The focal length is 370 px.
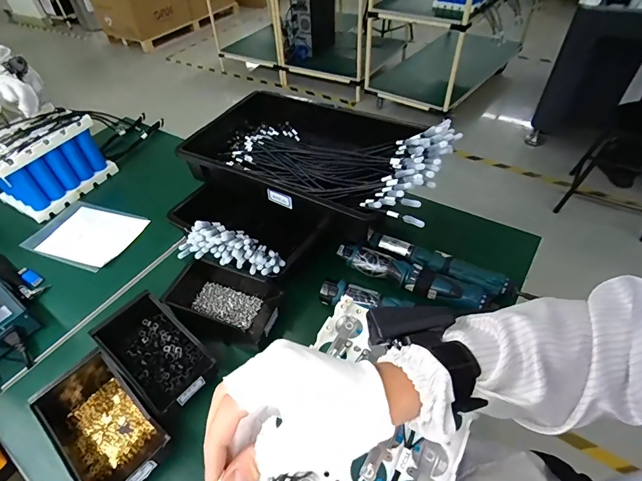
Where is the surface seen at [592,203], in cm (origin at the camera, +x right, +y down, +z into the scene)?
(131.0, -18.1, 190.3)

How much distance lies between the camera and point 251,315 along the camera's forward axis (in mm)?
618

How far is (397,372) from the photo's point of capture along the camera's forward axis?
0.904 ft

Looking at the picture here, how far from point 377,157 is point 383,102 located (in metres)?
2.180

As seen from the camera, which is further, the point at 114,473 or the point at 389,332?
the point at 114,473

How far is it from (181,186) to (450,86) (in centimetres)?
188.4

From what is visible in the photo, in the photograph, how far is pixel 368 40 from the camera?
2.495 meters

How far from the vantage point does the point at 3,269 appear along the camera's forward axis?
2.326ft

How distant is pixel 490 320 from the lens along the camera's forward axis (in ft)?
1.056

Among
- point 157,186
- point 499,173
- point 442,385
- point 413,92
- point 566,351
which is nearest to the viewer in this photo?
point 442,385

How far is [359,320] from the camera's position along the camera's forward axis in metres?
0.461

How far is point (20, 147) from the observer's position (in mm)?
765

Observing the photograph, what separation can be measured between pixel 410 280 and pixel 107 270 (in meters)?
0.590

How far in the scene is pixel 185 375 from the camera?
54.2 cm

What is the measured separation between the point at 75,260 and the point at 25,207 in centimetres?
24.0

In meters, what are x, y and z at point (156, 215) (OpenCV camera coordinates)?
(-0.452, -0.068, 0.977)

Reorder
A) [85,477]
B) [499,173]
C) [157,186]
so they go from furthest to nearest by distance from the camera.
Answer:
[499,173] > [157,186] > [85,477]

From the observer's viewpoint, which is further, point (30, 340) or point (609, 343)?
point (30, 340)

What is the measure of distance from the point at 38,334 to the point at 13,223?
43.0cm

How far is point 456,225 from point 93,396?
722 millimetres

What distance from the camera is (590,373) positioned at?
0.302 metres

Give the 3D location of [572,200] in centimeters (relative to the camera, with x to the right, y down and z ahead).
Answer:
(120.7, -19.6, 188.7)
